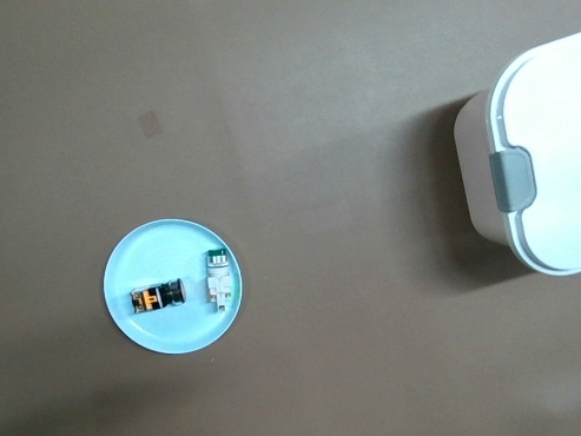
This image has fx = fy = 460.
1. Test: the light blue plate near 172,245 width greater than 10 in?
No.
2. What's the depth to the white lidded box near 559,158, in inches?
18.2
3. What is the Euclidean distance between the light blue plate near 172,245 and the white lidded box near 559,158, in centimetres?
45.3
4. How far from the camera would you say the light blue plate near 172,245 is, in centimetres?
61.7
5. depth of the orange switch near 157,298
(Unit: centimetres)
61.5
